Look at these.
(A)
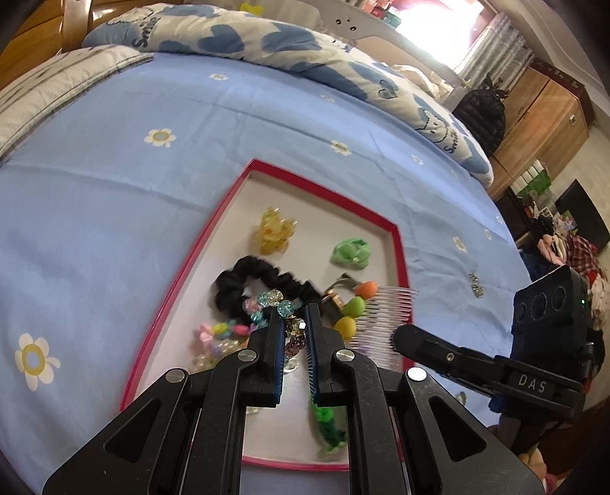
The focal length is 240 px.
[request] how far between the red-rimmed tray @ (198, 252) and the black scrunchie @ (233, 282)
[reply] 3.9 centimetres
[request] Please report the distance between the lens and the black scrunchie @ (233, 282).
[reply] 17.3 centimetres
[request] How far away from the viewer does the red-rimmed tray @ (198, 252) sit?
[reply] 17.9 centimetres
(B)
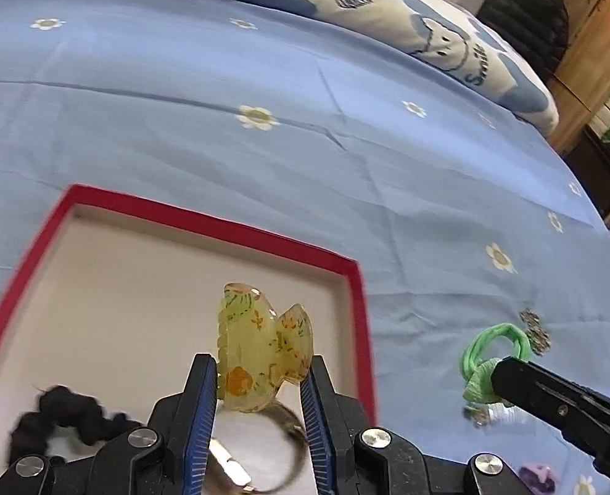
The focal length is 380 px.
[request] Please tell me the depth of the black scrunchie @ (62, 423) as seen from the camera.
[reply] 13.6 centimetres
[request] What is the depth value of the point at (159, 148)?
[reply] 30.5 centimetres
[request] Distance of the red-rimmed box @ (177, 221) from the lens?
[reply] 24.7 centimetres
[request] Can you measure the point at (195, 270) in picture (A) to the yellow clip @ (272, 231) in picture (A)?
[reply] 7.9 centimetres
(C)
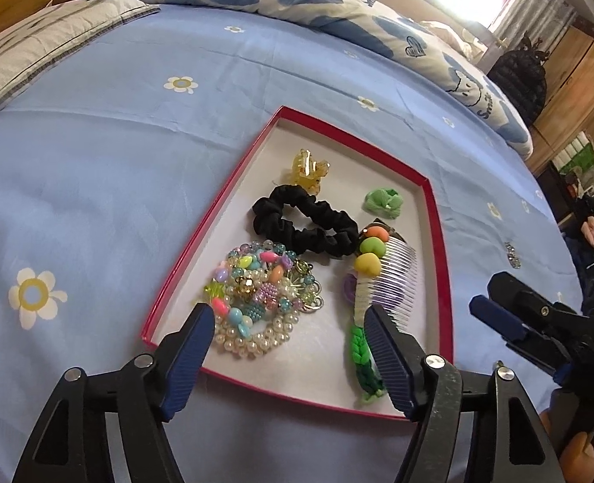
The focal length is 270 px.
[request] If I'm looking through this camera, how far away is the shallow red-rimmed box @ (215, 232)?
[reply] 19.3 centimetres
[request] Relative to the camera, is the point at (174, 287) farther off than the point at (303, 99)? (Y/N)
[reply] N
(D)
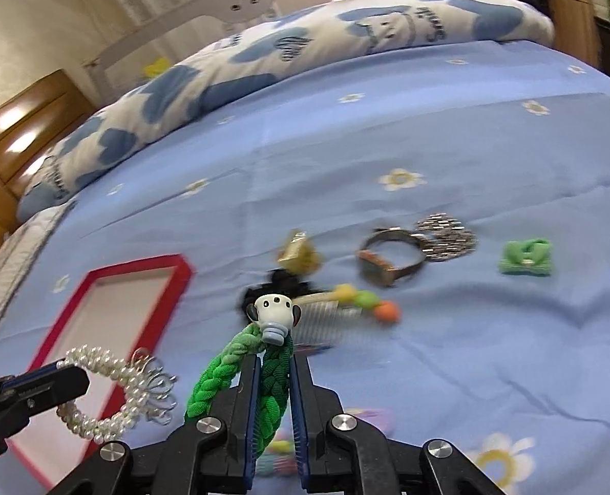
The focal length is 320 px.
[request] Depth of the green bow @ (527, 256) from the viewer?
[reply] 19.6 centimetres
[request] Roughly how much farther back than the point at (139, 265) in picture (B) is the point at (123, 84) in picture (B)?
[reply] 11.3 centimetres
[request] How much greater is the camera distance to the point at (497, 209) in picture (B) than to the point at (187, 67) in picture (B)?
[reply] 10.0 centimetres
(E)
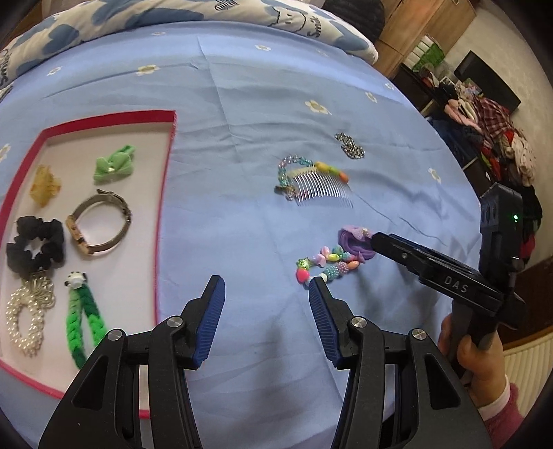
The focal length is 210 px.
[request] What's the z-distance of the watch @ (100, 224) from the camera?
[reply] 14.8 centimetres
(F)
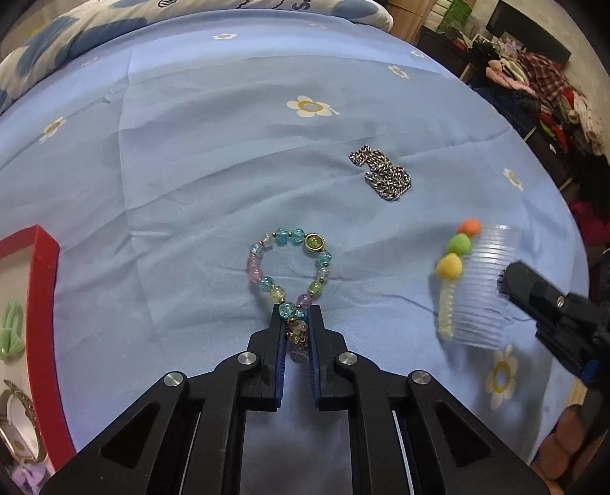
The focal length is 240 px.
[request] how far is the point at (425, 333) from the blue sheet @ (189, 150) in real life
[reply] 20.7 centimetres
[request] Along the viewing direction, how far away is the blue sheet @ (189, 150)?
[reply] 15.8 centimetres
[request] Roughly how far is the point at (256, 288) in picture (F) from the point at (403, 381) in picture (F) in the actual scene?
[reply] 8.6 centimetres
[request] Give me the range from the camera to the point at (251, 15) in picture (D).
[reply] 119.9 centimetres
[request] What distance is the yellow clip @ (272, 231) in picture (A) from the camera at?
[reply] 21.6 centimetres
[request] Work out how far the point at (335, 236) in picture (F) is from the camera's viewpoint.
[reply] 15.1 centimetres
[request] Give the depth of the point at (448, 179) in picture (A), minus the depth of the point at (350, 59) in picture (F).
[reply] 33.2 centimetres
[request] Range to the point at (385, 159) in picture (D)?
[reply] 37.6 centimetres
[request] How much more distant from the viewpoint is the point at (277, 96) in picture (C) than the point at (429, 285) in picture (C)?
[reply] 9.7 centimetres
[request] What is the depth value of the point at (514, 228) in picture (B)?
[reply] 50.1 centimetres
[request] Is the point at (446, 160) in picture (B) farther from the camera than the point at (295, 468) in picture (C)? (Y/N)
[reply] Y
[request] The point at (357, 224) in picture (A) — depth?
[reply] 30.6 centimetres
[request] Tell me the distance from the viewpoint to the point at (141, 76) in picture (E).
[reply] 25.5 centimetres
